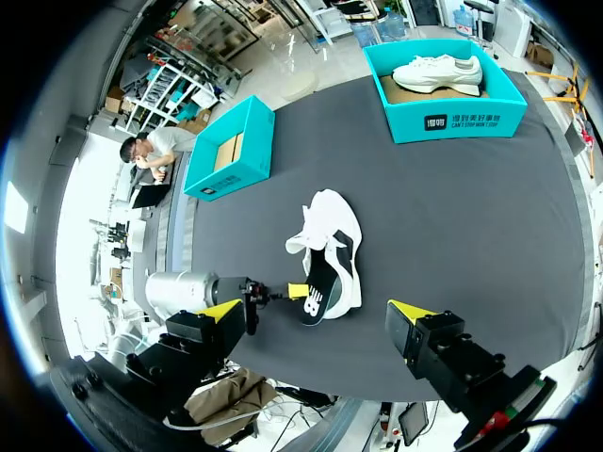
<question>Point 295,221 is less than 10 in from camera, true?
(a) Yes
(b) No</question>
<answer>b</answer>
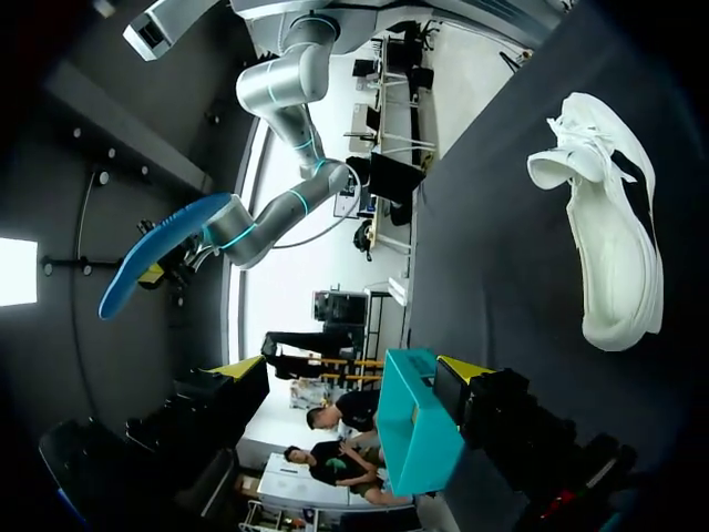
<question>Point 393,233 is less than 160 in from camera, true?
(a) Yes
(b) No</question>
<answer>a</answer>
